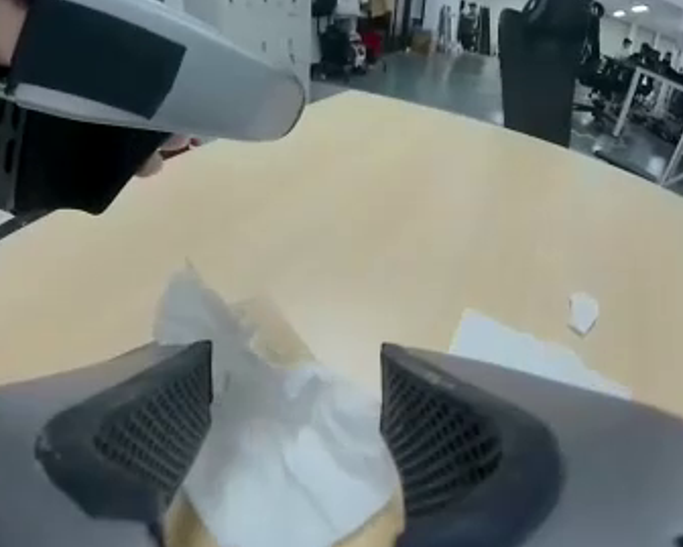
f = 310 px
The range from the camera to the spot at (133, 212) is 336 millimeters.
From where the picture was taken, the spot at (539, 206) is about 426 millimeters away.
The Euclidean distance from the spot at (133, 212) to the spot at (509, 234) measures 481 millimeters.
